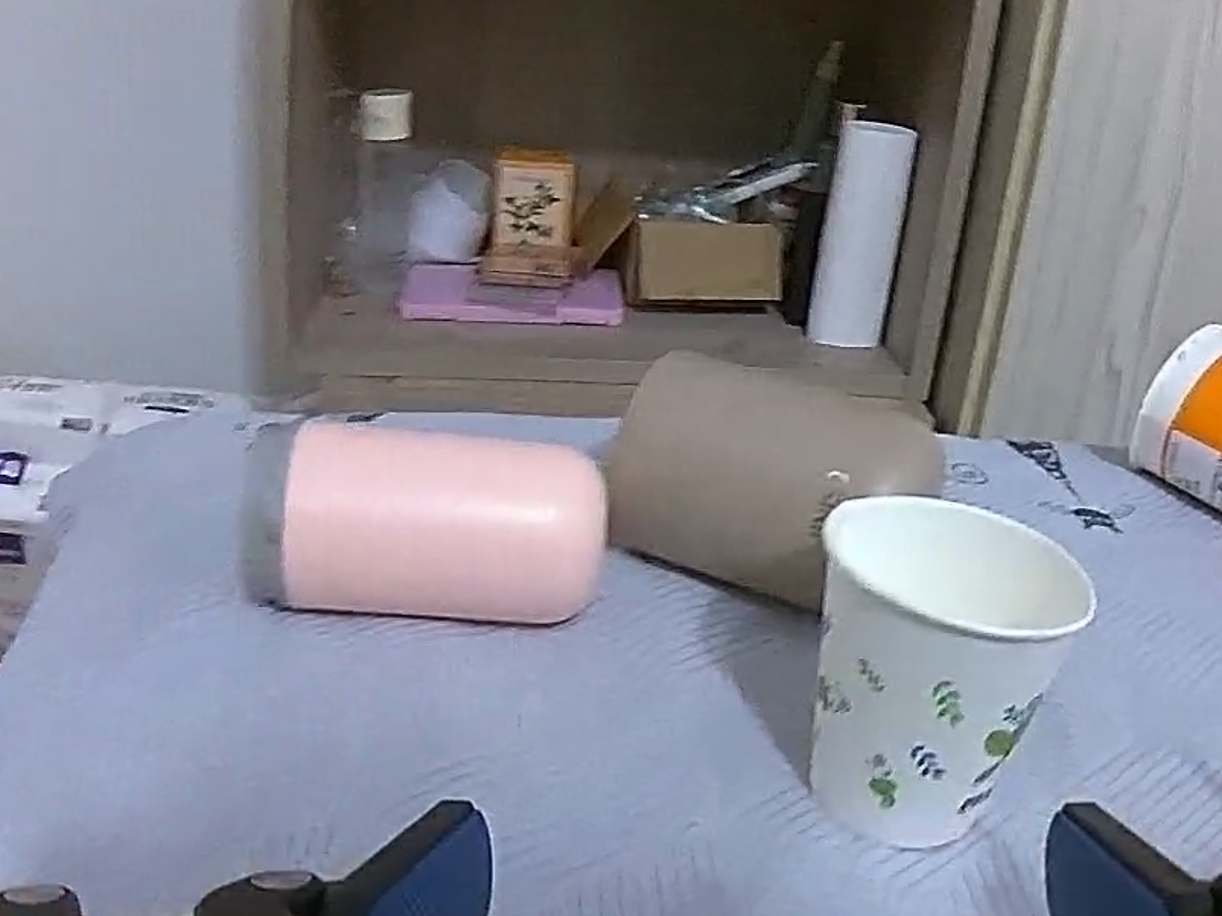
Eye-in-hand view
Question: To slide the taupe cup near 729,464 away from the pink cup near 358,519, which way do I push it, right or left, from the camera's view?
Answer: Right

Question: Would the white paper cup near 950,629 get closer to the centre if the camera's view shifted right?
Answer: Yes

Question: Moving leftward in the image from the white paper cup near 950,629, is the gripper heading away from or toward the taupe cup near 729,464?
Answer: Toward

